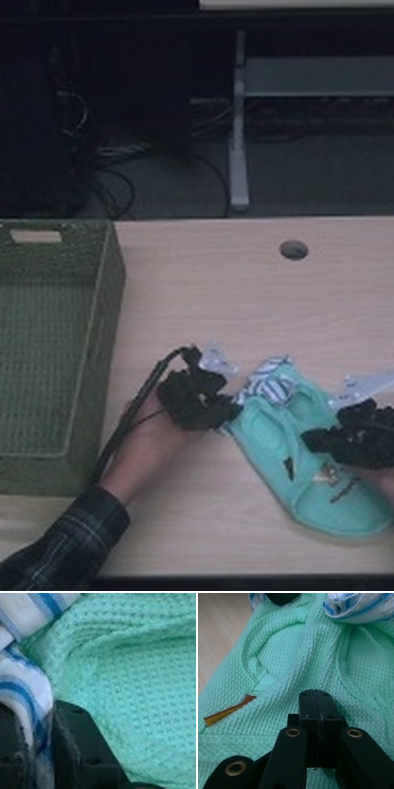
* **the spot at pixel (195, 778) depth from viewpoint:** 4 inches
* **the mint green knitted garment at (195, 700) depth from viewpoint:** 4 inches
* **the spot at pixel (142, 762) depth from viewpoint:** 4 inches
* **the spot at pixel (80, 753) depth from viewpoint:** 3 inches
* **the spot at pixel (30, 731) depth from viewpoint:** 4 inches
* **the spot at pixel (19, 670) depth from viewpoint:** 4 inches
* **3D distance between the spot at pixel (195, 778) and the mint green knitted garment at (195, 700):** 1 inch
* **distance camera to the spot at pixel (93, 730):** 3 inches
